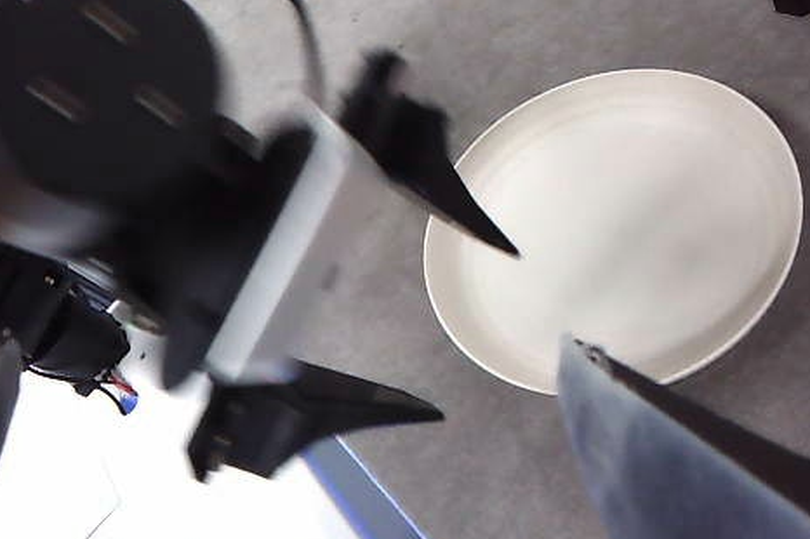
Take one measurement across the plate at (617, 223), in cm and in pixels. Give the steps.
Physical size ≈ 19.9 cm
Edge pixels: (424, 248), (804, 210)
Apparent size = √((804 - 424)² + (248 - 210)²) = 382 px
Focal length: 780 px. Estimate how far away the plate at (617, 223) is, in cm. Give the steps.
Distance = focal length × physical size / apparent size = 780 × 19.9 / 382 = 40.6 cm
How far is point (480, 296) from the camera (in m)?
0.464
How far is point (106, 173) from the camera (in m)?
0.192
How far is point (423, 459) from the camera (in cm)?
44.0
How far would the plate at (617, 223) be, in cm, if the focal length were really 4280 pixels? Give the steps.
Distance = focal length × physical size / apparent size = 4280 × 19.9 / 382 = 223.0 cm
